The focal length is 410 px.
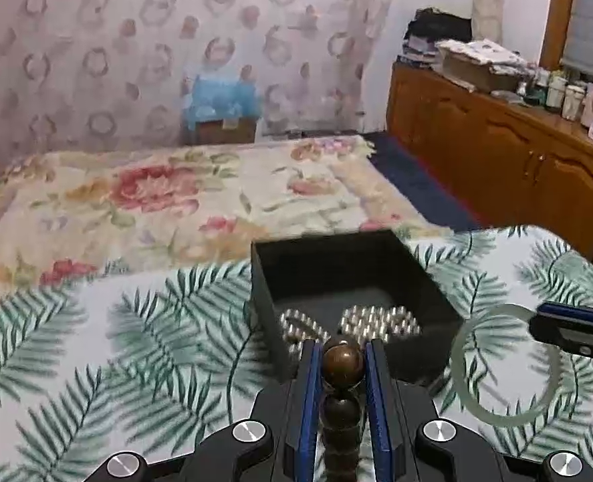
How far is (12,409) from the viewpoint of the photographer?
0.236m

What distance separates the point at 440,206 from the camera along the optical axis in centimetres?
115.3

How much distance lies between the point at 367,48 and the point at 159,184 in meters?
1.493

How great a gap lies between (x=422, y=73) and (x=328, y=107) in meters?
0.548

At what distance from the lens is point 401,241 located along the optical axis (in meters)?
0.348

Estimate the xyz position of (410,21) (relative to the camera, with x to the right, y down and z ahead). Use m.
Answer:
(0.624, -1.277, 2.074)

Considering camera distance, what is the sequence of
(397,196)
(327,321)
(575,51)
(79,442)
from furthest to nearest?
1. (575,51)
2. (397,196)
3. (327,321)
4. (79,442)

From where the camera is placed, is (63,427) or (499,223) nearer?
(63,427)

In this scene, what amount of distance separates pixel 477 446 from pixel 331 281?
29.7 cm

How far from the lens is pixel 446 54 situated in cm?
178.2

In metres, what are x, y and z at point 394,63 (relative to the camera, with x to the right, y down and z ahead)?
(0.550, -1.044, 2.206)

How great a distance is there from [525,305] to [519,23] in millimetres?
2044

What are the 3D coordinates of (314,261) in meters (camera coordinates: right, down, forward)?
(0.016, 0.017, 0.355)

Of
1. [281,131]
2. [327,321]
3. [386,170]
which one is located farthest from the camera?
[281,131]

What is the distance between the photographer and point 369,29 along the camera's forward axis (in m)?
2.018

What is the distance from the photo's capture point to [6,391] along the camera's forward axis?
9.77 inches

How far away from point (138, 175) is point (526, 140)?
1.427m

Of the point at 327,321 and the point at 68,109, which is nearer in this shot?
the point at 327,321

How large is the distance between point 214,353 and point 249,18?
1.981m

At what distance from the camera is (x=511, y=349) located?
316 mm

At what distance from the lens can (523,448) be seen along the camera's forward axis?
233 mm

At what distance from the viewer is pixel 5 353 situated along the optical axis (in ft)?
0.912

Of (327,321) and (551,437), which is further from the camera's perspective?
(327,321)
